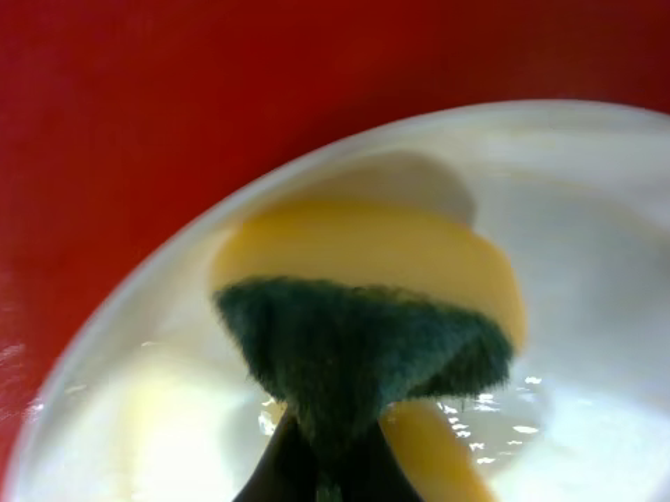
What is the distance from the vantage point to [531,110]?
3.60 inches

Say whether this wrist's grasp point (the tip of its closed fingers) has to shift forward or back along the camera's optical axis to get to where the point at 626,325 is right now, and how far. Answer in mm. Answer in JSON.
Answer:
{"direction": "forward", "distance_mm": 19}

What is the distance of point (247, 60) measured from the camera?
80 millimetres

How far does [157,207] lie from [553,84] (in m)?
0.082

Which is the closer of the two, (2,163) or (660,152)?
(2,163)

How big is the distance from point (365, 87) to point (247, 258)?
0.040 meters

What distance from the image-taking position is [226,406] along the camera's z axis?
0.102m

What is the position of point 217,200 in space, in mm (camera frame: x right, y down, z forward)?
(-23, -10, 87)

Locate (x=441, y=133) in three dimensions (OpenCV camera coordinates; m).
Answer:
(0.021, -0.023, 0.090)

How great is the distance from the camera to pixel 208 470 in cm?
10.7

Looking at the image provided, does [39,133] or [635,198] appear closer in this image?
[39,133]

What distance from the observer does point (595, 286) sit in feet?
0.356

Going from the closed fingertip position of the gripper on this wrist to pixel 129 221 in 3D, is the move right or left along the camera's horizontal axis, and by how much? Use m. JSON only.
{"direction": "left", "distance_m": 0.038}

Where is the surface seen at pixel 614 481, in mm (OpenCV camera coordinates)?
(83, 69, 133)

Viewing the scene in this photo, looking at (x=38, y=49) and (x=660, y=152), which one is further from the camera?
(x=660, y=152)

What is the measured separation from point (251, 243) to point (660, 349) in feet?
0.357

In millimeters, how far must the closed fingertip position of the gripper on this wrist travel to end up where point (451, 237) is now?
46

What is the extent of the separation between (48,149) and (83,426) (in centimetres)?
5.9

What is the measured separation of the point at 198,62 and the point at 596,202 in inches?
3.46

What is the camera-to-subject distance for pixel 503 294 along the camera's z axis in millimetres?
104

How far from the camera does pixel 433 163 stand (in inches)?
3.65

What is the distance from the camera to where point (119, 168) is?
0.082 meters

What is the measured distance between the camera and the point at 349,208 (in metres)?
0.093

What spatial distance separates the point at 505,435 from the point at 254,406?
68 millimetres

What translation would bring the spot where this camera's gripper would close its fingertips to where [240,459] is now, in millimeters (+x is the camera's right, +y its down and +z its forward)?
(-21, 16, 12)
